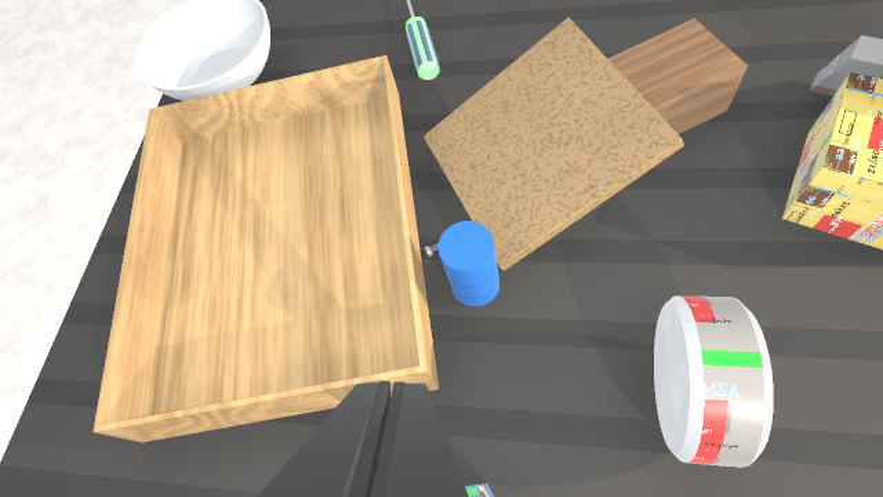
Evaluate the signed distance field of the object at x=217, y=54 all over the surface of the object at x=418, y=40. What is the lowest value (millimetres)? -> 121 mm.
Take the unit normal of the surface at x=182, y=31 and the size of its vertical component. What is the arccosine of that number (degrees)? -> 64°.
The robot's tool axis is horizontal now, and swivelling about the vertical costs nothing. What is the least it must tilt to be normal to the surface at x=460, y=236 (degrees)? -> 90°.
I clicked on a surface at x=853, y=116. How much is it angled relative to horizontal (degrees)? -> 0°.
